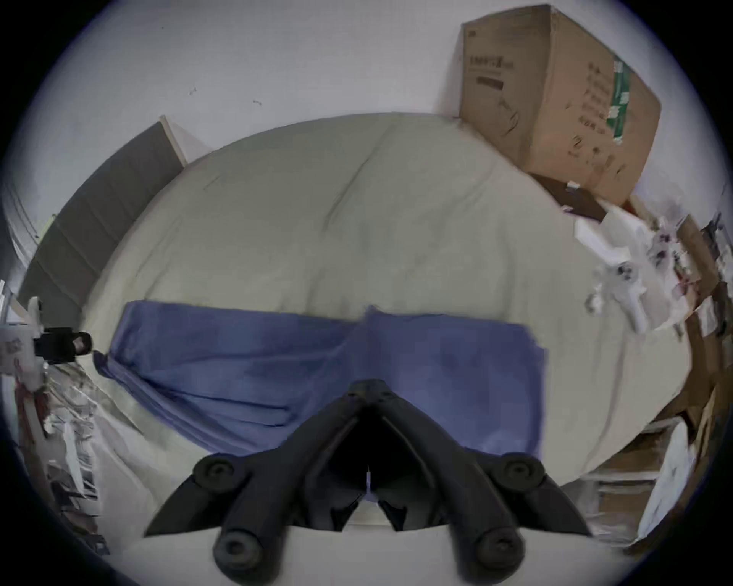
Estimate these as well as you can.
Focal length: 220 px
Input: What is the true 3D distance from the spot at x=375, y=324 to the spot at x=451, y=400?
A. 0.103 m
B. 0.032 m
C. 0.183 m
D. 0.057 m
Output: A.
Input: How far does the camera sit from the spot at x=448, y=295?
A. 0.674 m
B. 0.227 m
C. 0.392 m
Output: B.
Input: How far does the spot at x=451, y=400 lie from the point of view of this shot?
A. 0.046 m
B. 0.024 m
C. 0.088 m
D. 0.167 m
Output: D.
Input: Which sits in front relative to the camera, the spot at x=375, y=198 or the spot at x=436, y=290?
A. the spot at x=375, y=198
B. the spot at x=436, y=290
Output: B.
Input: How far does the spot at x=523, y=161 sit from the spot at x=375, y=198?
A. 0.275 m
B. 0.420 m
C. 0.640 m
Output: B.
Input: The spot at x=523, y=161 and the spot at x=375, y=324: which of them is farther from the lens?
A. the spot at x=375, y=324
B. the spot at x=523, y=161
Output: B.
